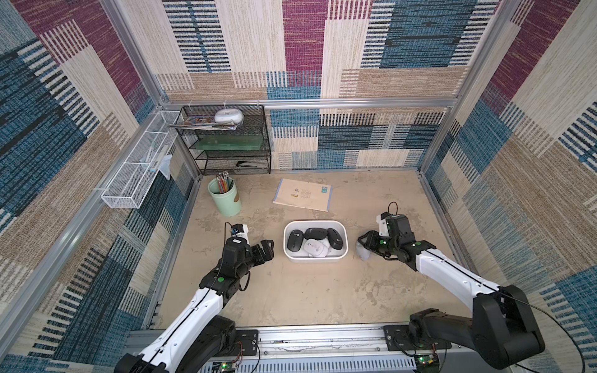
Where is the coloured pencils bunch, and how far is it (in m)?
(224, 183), 0.975 m
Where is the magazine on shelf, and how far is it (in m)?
(203, 122), 0.934 m
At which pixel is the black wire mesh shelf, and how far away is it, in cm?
(245, 149), 94.9 cm
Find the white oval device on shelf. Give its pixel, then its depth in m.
(235, 116), 0.896 m
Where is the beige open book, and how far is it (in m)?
(290, 192), 1.129 m
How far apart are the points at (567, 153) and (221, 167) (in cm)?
126.1
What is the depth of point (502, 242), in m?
0.78
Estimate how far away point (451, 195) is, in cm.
105.0
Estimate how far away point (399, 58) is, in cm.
84.3
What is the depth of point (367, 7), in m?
0.72
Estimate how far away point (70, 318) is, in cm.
57.6
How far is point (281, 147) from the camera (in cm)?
116.0
